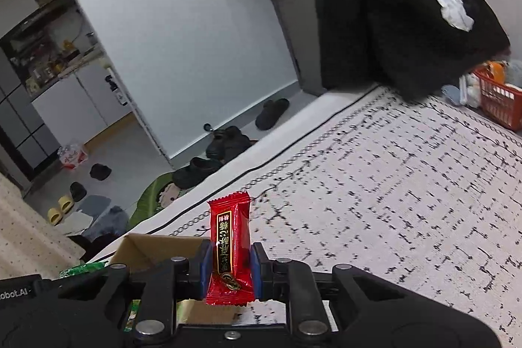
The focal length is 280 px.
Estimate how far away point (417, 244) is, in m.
0.257
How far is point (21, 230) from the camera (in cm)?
65.3
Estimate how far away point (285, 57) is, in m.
1.447
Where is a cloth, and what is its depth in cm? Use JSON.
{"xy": [392, 196], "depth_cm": 31.7}
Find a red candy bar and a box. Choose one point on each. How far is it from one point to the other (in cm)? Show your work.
Red candy bar: pixel (230, 244), depth ≈ 13.7 cm
Box: pixel (157, 250), depth ≈ 33.6 cm
Offset in the image plane ≈ 10.9 cm
Depth offset = 33.6 − 13.7 = 19.9 cm
Total distance = √(offset in the image plane² + depth offset²) = √(10.9² + 19.9²) = 22.7 cm
